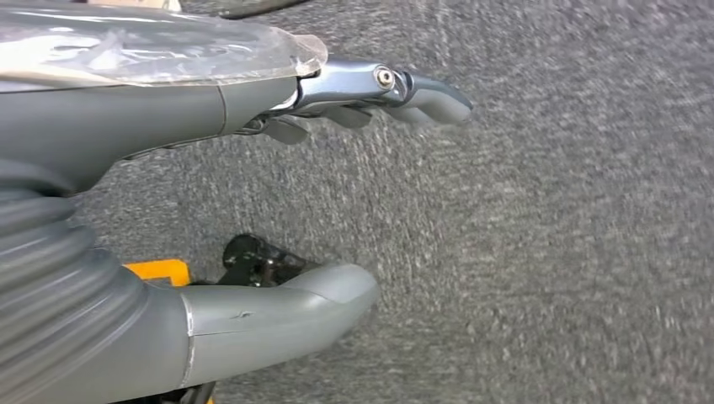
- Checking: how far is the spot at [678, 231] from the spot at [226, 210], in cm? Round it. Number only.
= 83
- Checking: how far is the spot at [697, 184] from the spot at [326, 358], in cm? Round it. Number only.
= 73
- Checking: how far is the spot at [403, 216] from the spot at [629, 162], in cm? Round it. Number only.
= 40
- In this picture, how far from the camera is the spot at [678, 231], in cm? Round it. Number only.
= 61
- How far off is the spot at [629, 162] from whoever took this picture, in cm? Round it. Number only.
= 62
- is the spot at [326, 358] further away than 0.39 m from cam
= yes
